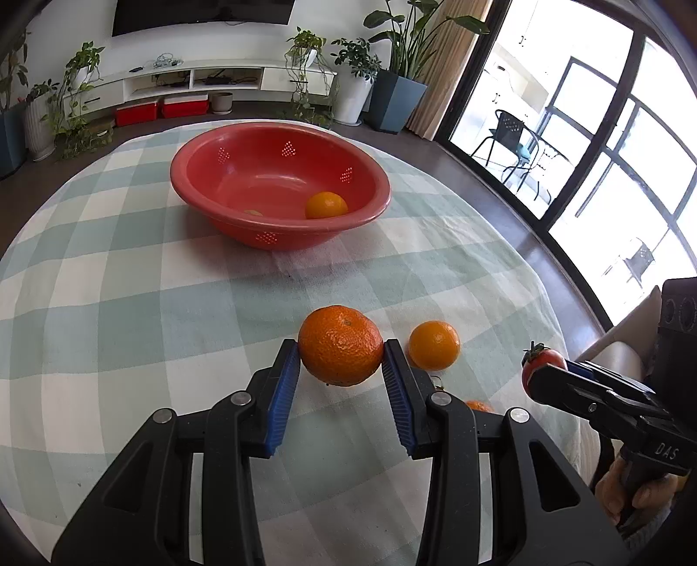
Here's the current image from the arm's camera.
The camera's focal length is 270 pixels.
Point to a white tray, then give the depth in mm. White tray not visible
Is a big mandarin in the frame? Yes
